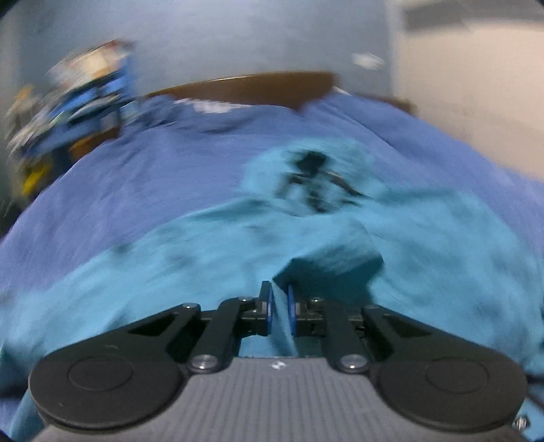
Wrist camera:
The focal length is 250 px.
The distance from the camera to the spot at pixel 193,30 is 145 centimetres.
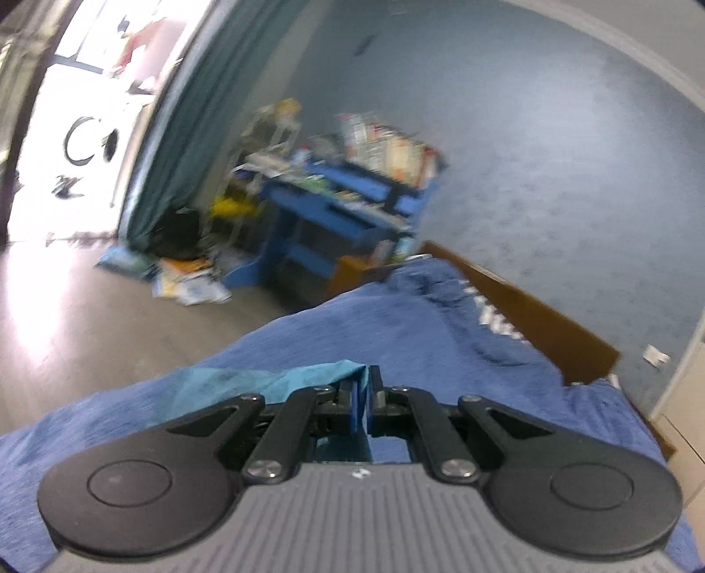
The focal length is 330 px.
The distance from the camera to the spot at pixel 448,300 is 163 centimetres.
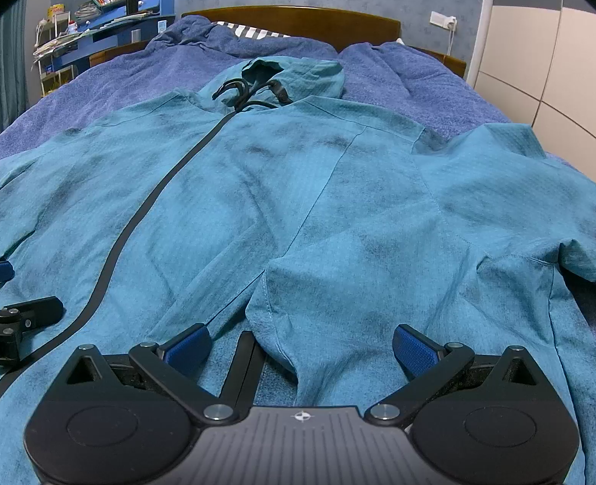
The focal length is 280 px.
The distance from the camera to the spot at pixel 391,211 is 25 centimetres.
